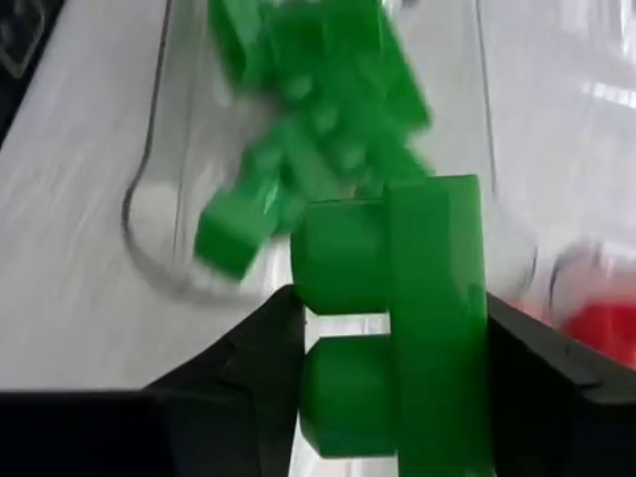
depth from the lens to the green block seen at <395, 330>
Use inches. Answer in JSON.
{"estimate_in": 3.2}
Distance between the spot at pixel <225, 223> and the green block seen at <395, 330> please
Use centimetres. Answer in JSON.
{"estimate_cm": 12.3}
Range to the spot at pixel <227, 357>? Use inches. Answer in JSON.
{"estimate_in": 2.7}
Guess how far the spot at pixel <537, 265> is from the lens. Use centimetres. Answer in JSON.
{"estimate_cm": 31.2}
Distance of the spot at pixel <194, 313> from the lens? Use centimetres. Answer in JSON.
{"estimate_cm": 24.4}
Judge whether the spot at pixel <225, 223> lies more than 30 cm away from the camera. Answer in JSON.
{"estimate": false}
